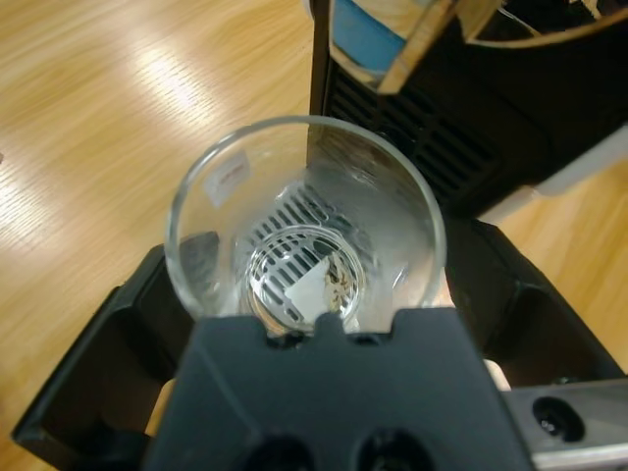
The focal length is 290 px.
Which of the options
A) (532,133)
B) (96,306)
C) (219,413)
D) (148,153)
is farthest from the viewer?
(148,153)

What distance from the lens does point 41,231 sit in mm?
174

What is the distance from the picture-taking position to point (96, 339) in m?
0.065

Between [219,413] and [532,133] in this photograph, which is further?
[532,133]

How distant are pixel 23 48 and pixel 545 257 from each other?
429mm

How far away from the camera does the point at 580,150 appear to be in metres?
0.066

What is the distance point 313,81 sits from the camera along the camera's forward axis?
113 millimetres

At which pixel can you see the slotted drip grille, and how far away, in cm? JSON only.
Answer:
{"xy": [295, 266], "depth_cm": 14.7}

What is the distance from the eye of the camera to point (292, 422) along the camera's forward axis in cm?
4.2

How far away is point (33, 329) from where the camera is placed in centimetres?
15.7

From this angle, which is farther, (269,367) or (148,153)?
(148,153)

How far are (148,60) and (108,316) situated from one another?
0.241 metres

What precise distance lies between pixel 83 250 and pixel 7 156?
0.093 meters

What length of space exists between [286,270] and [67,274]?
132mm

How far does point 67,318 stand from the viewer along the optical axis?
16.0cm

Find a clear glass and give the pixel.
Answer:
(305, 226)

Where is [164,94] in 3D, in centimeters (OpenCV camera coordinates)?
(-11.6, -11.8, 21.5)

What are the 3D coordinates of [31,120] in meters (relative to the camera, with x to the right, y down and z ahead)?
(-0.202, -0.094, 0.197)

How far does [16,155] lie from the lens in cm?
18.7
